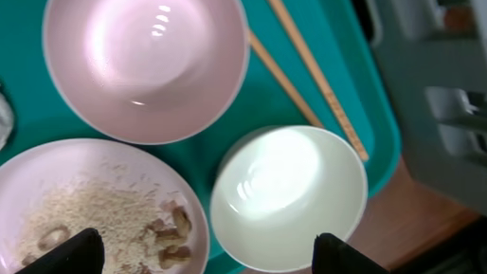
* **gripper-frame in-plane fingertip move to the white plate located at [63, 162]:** left by 110 millimetres / down by 49 millimetres
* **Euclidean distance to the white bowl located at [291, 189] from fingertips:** 192 millimetres
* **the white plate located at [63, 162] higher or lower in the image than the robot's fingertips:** higher
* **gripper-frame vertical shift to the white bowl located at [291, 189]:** down by 89 millimetres
